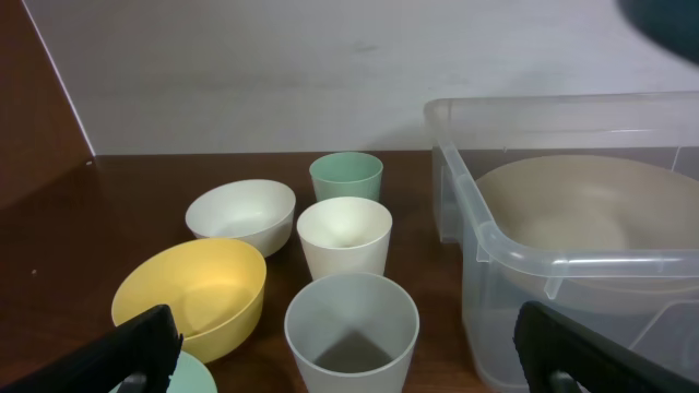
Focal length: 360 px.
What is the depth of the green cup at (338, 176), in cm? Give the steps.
Physical size ≈ 7.6 cm
Edges: (311, 176), (380, 176)
Apparent size = 380 - 311 = 69 px
Depth = focal length × physical size / apparent size = 360 × 7.6 / 69 = 39.7 cm
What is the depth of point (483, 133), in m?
0.401
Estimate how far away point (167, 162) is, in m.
0.637
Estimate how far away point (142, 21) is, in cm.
56.1
